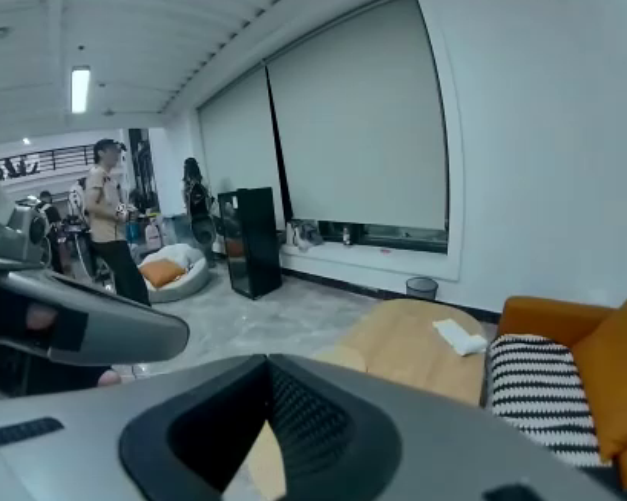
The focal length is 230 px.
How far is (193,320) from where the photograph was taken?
1.762 metres

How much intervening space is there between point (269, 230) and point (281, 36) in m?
1.998

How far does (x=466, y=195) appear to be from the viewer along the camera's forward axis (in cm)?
140.3

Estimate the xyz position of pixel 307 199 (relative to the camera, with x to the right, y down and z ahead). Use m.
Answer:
(-0.058, -0.550, 2.481)

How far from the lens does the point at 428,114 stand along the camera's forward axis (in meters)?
1.497

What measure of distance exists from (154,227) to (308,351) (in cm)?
400.9

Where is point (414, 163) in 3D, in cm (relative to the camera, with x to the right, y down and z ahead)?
(78.7, -65.3, 167.9)

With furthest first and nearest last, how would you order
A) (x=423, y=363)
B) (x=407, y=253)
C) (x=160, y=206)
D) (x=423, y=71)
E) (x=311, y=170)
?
(x=160, y=206), (x=311, y=170), (x=407, y=253), (x=423, y=71), (x=423, y=363)

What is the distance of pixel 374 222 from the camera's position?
2053 mm

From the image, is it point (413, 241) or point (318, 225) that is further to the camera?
point (318, 225)

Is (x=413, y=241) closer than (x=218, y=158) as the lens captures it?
Yes

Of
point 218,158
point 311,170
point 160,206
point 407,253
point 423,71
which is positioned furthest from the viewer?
point 160,206

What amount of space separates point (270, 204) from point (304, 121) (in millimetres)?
951

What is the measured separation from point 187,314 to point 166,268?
704 millimetres

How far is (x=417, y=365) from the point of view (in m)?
0.690

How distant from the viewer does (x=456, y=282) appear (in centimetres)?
158.1

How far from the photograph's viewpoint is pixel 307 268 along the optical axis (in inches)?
96.02

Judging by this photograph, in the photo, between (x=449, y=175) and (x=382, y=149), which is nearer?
(x=449, y=175)

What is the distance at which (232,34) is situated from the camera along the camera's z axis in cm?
194.0

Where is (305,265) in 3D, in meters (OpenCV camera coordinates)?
(-0.078, 0.163, 2.445)

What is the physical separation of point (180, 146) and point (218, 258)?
2303 mm

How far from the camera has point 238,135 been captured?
9.338 ft

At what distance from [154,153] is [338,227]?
15.798 ft
